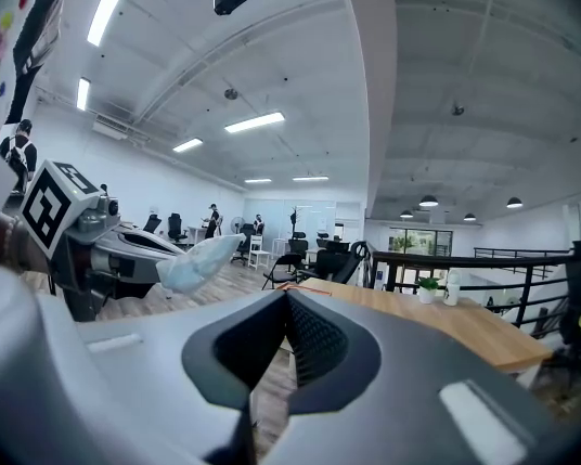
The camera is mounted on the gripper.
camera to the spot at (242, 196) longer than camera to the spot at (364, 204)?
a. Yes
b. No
a.

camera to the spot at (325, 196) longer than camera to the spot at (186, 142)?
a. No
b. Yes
b.

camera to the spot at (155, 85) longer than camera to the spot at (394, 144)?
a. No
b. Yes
a.

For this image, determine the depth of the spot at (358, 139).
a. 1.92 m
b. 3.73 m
b.

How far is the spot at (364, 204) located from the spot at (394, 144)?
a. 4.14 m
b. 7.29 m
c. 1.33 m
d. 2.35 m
d.

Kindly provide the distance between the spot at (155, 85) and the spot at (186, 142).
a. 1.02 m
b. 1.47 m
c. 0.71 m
b.

